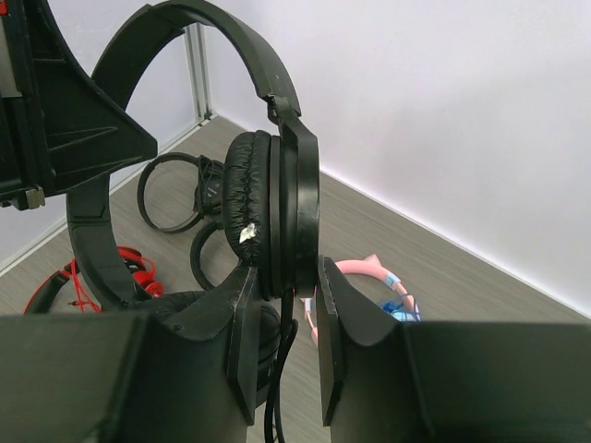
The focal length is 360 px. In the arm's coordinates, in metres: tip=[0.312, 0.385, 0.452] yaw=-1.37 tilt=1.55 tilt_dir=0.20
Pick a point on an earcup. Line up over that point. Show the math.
Earcup: pixel (245, 189)
Where the gripper would land: (290, 264)
Offset right in the picture: about -0.018 m
Offset up in the picture: about 0.011 m
Picture right, in the arm's axes = (cos(yaw), sin(yaw)) = (cos(-1.37), sin(-1.37)) = (0.199, -0.980)
Picture up, in the arm's axes = (-sin(yaw), cos(yaw)) = (0.980, 0.199)
Move = offset right * picture right + offset up * picture up = -0.018 * (0.199, -0.980) + 0.011 * (0.980, 0.199) = (0.007, 0.020) m
Target = tip + move = (0.312, 0.385) + (0.007, 0.020) = (0.319, 0.405) m
Distance to move = sqrt(0.007^2 + 0.020^2) = 0.021 m
Already lined up (within 0.02 m)? 0.021 >= 0.02, so no
